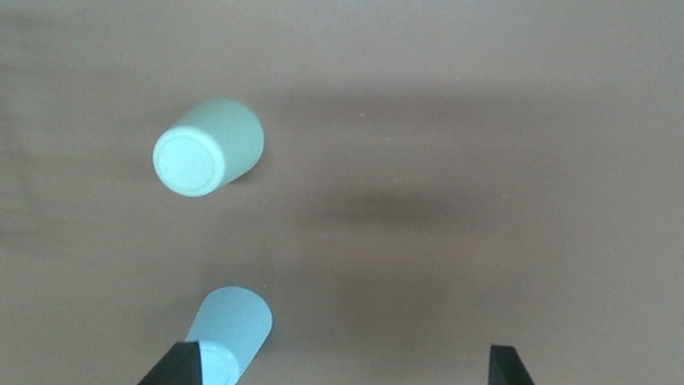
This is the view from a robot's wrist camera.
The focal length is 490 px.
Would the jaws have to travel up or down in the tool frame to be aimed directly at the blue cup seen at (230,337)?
down

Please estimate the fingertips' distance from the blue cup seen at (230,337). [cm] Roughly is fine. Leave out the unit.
31

